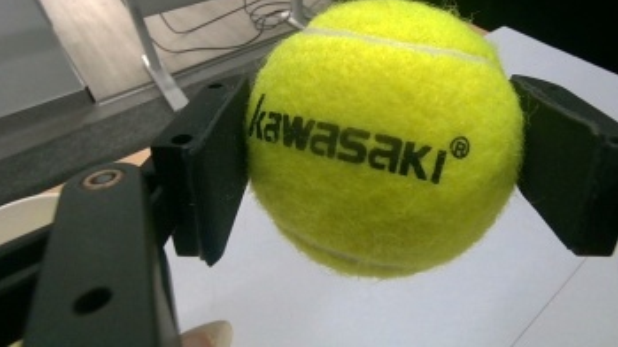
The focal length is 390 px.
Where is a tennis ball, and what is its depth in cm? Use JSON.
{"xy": [383, 126], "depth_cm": 8.4}
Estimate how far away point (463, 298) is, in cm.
29.8
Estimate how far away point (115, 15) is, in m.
2.253
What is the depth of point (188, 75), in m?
1.775
